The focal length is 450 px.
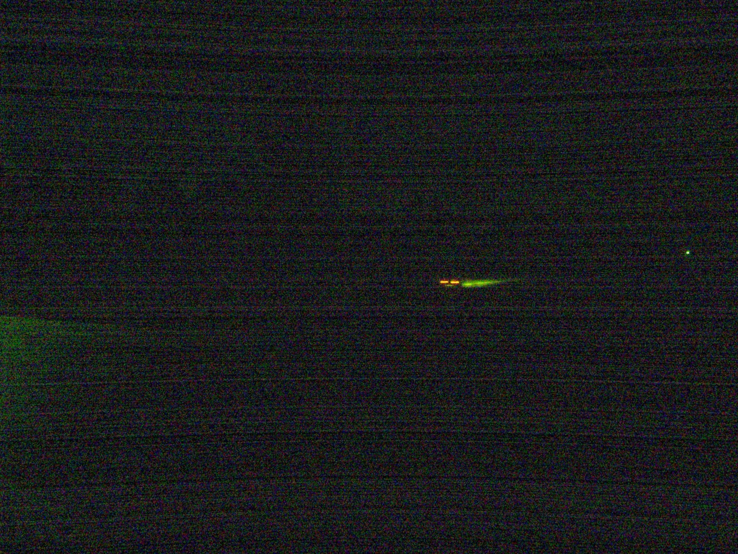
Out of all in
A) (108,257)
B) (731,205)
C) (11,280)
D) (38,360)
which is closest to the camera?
(731,205)

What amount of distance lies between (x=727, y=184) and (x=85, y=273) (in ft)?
82.0

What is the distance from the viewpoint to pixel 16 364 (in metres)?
9.42

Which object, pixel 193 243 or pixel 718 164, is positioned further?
pixel 193 243

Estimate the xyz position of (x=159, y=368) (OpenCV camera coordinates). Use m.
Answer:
(-3.57, 1.50, 7.75)

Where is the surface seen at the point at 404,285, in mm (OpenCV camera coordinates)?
(3962, 931, 49876)

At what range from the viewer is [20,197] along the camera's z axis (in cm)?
5637

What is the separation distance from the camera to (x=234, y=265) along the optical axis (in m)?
20.4

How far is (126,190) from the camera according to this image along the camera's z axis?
66369 millimetres

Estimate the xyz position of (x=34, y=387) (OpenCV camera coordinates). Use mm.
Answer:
(-5170, 1644, 7070)

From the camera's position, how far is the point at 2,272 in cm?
2710

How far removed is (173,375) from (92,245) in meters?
22.0

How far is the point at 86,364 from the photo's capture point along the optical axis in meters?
8.78

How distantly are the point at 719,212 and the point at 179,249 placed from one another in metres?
20.0

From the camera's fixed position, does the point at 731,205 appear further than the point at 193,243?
No

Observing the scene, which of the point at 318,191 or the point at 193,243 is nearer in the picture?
the point at 193,243

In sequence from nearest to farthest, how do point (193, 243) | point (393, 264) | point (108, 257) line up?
1. point (193, 243)
2. point (108, 257)
3. point (393, 264)

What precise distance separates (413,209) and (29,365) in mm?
69756

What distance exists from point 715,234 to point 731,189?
467 millimetres

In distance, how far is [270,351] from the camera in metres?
6.70

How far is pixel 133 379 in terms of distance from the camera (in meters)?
7.83

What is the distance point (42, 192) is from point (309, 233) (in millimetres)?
37712

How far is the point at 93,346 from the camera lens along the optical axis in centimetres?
958
